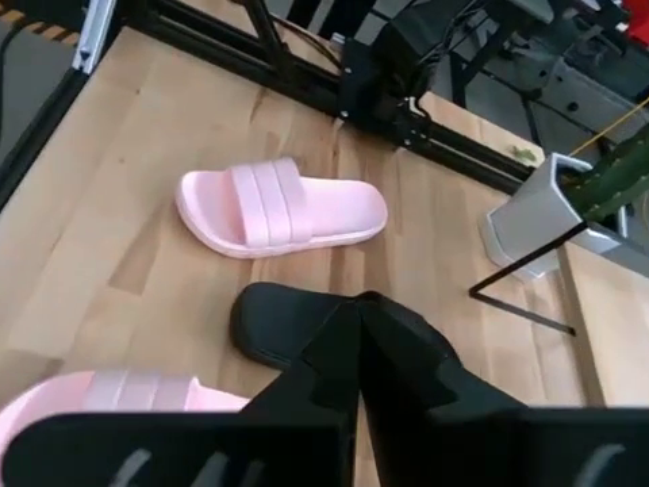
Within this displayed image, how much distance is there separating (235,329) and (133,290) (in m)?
0.100

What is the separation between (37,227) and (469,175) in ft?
2.015

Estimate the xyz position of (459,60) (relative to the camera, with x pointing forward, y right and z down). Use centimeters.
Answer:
(292.5, 89.7, -122.3)

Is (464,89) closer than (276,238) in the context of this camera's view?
No

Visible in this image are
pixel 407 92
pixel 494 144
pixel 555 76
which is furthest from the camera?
pixel 555 76

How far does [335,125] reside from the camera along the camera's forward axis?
0.644 m

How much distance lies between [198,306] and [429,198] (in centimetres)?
38.8

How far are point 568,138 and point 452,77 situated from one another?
3.412 ft

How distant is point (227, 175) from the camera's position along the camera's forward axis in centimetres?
45.6

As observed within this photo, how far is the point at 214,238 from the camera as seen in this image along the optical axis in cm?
43.6

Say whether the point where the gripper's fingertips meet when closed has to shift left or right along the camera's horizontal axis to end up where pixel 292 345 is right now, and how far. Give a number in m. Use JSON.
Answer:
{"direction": "left", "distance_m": 0.039}

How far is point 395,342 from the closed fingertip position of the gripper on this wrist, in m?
0.028

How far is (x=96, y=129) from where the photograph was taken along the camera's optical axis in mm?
463

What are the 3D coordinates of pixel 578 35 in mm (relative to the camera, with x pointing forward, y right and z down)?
(3080, 1786, -1463)

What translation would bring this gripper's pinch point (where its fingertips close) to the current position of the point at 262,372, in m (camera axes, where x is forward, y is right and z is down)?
(0.300, -0.067, 0.102)

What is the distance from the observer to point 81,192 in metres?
0.419

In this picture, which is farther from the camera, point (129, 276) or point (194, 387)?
point (129, 276)

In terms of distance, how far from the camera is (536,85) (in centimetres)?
327.7

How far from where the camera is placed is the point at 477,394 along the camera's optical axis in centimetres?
6.2

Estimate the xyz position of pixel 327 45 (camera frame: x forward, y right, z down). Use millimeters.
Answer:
(740, 5, -335)

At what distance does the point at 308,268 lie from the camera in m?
0.493

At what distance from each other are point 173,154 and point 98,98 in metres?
0.104

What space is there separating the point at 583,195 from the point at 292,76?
41.5cm

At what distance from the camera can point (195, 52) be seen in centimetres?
58.5

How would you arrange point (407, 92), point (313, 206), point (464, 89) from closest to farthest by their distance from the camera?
point (313, 206), point (407, 92), point (464, 89)

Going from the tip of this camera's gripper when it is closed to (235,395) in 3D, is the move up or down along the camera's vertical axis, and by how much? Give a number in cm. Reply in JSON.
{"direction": "down", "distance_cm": 11.6}
